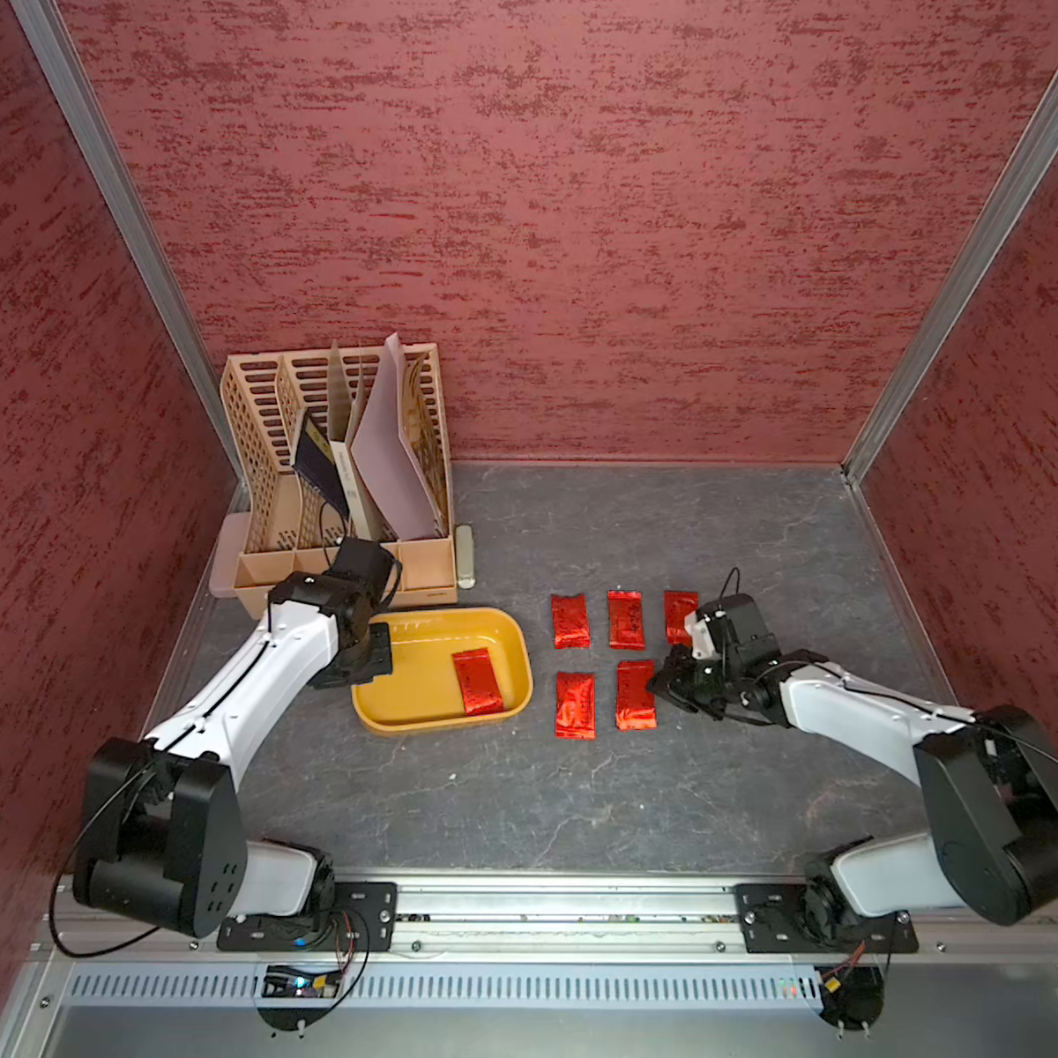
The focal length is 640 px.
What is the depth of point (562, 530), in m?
1.15
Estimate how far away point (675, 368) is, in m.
1.10
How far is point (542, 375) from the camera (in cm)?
111.3
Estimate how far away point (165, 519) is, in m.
1.01
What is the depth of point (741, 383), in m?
1.13
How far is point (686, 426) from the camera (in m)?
1.21
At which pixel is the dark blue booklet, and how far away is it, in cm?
(312, 462), 99.9 cm
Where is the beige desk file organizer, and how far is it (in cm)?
(337, 449), 84.1 cm
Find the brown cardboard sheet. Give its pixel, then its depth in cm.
(338, 384), 101.3 cm
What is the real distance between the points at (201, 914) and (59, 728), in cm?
49.7
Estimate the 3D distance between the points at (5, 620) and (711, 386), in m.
1.06
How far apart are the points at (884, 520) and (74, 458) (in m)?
1.30
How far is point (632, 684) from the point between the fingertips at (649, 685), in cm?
2.5
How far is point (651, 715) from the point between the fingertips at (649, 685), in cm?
4.3
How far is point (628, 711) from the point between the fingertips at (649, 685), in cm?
5.0
